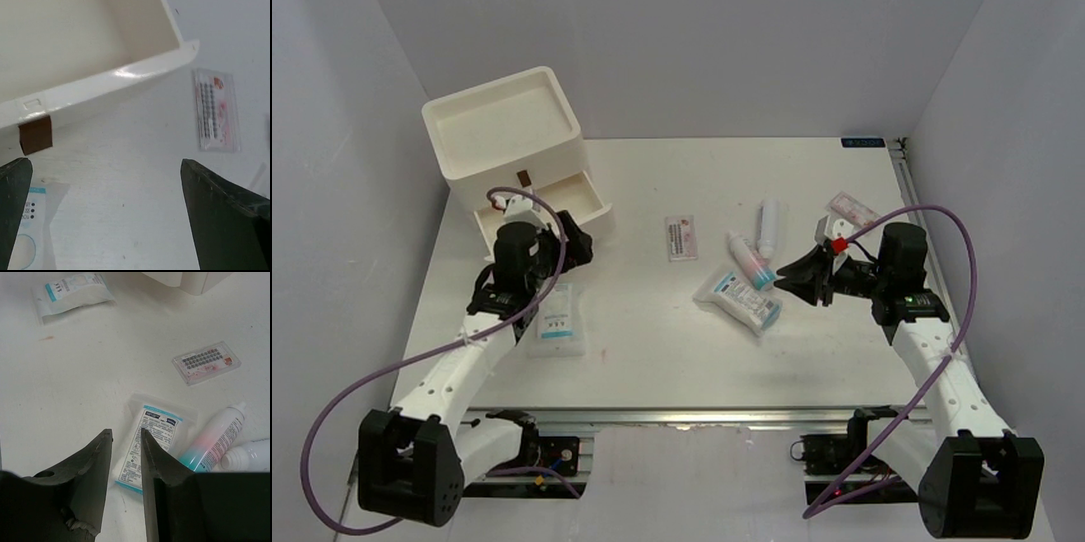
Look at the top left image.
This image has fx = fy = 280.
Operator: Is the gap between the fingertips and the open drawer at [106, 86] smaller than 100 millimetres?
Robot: yes
